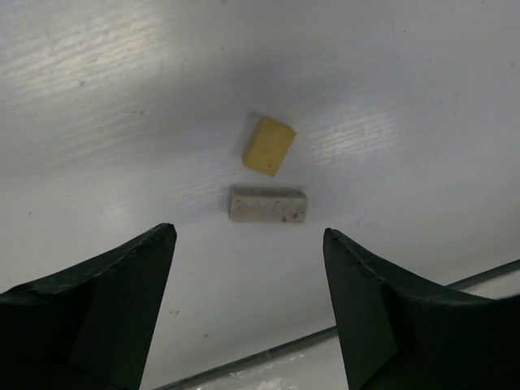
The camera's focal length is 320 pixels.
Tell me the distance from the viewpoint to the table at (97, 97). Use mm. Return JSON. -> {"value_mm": 175}
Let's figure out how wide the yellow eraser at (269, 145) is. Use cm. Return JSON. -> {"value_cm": 2.5}
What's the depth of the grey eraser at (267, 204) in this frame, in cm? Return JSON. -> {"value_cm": 21.6}
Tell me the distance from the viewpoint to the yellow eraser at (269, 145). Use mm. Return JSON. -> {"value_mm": 197}
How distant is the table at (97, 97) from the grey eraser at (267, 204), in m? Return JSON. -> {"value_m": 0.119}
